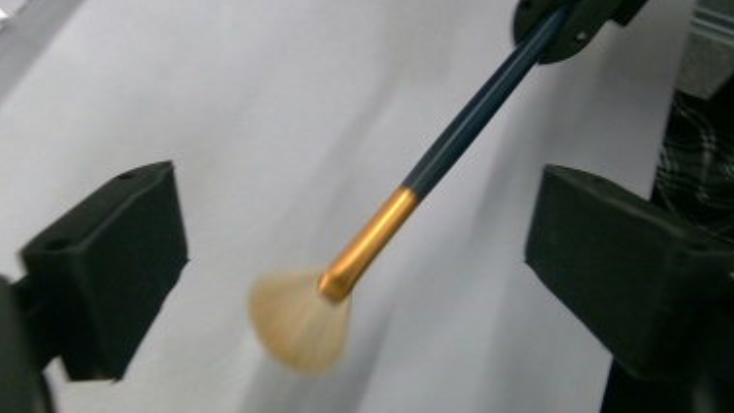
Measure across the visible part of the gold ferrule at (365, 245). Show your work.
Actual span ~ 3.5 cm
Edges: (327, 295), (408, 190)
Apparent span = sqrt((408 - 327)**2 + (295 - 190)**2) = 133 px
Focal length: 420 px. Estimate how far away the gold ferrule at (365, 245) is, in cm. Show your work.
Distance from the camera = focal length * actual span / apparent span = 420 * 3.5 / 133 = 11.1 cm
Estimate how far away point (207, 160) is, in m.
0.19
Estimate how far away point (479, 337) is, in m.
0.16
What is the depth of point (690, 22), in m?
0.22
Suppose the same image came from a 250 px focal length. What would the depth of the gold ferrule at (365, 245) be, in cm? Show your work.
Distance from the camera = focal length * actual span / apparent span = 250 * 3.5 / 133 = 6.6 cm
